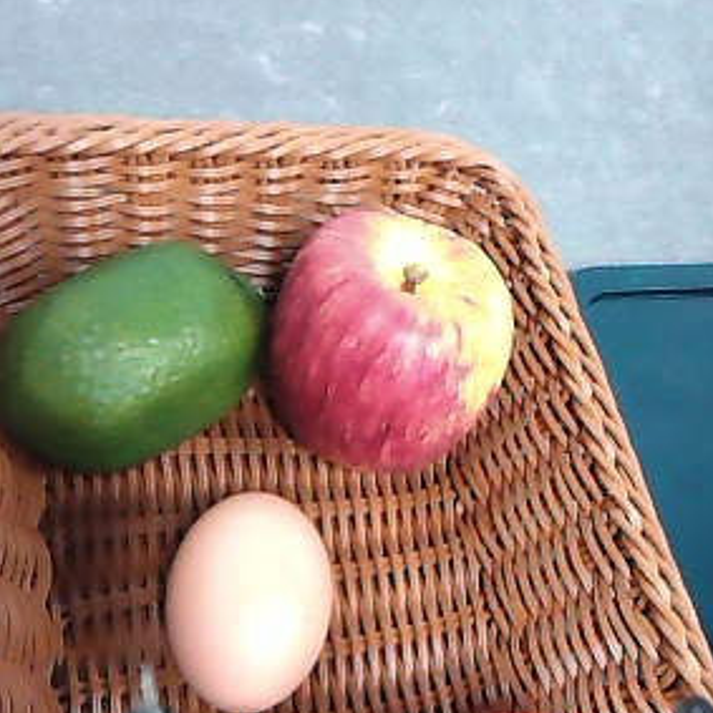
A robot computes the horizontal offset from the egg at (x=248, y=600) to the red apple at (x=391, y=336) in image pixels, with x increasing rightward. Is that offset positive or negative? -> Positive.
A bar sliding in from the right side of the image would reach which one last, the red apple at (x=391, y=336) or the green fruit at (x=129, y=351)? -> The green fruit.
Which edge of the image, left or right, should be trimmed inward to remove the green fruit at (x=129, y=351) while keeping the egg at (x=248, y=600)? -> Left.
